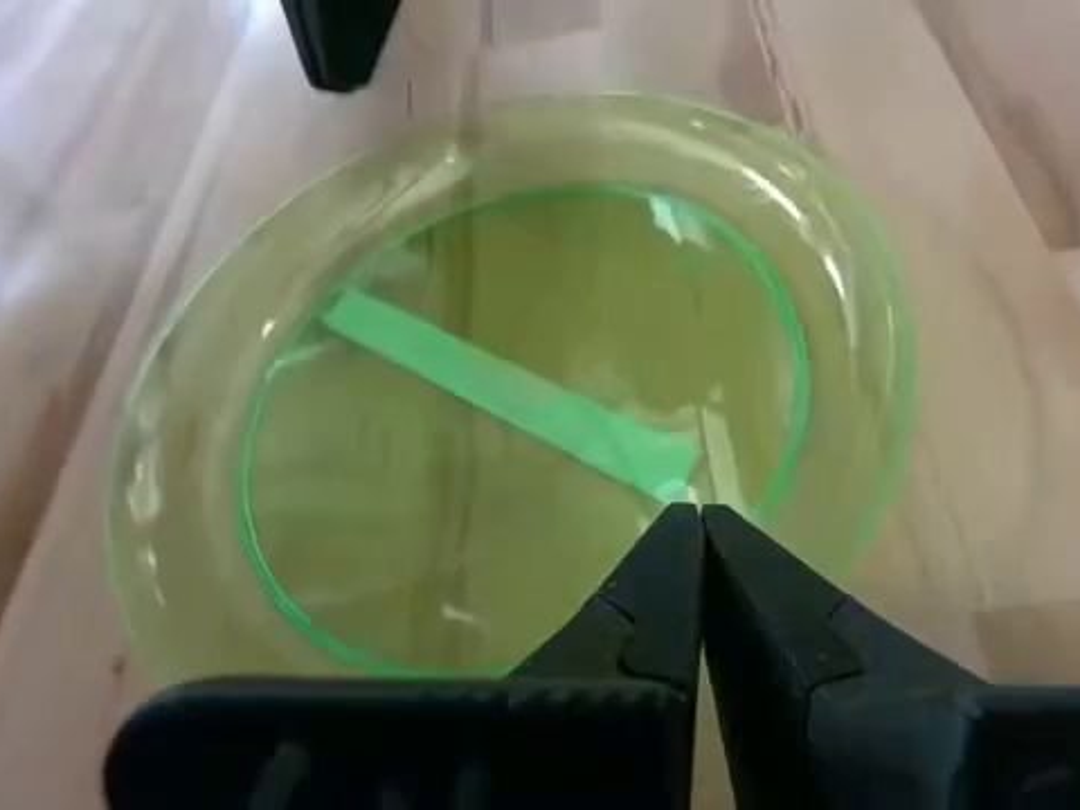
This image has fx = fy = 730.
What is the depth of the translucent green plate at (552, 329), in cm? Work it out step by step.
True span ≈ 18.7 cm
Edges: (108, 501), (896, 277)
Apparent span = √((896 - 108)² + (501 - 277)²) = 819 px
Depth = focal length × true span / apparent span = 730 × 18.7 / 819 = 16.7 cm
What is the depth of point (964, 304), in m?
0.158
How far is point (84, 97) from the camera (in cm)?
27.1
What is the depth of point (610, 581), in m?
0.078
